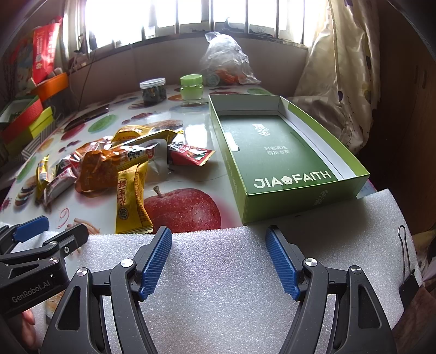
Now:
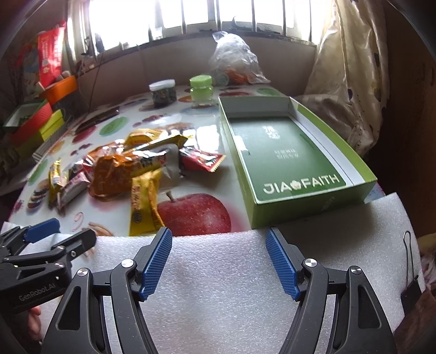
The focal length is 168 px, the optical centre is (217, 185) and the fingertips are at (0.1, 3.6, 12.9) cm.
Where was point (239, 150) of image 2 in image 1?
[230, 146]
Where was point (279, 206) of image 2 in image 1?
[271, 201]
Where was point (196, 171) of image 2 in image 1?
[185, 166]
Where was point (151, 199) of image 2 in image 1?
[138, 194]
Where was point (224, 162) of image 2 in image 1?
[213, 157]
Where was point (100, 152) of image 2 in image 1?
[88, 148]
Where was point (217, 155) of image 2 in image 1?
[206, 150]
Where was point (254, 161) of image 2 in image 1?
[244, 157]
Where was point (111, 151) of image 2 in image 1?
[98, 146]
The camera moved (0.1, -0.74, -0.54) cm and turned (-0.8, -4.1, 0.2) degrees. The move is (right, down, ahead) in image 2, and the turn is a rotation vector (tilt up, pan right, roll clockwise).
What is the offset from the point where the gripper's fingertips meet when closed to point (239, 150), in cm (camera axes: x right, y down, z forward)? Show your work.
In image 1: (230, 146)
Lens distortion: small
With the camera's turn undone = (230, 146) rotated by (0.8, 4.1, -0.2) degrees = (242, 143)
Shift in y = 143 − 150 = -7 px, too small to triangulate
Depth ≈ 16.3 cm
Right of the camera = (x − centre x) × depth ÷ focal length = (239 − 217) × 16.3 ÷ 168 = 2.1 cm
Down from the camera = (y − centre y) × depth ÷ focal length = (150 − 185) × 16.3 ÷ 168 = -3.4 cm
From the fingertips = (right, down, depth) − fingertips = (2.1, -3.4, 16.3) − (0.1, 3.6, 12.9) = (2.0, -7.0, 3.4) cm
If I closed now, would that point be between the fingertips? no
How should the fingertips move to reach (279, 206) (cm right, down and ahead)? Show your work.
In image 1: (271, 201)
Lens distortion: small
With the camera's turn undone = (271, 201) rotated by (0.8, 4.1, -0.2) degrees = (285, 199)
Shift in y = 199 − 206 = -7 px, too small to triangulate
Depth ≈ 11.9 cm
Right of the camera ≈ 4.7 cm
Down from the camera ≈ 1.6 cm
From the fingertips = (right, down, depth) − fingertips = (4.7, 1.6, 11.9) − (0.1, 3.6, 12.9) = (4.6, -2.0, -1.0) cm
If I closed now, would that point be between the fingertips? no
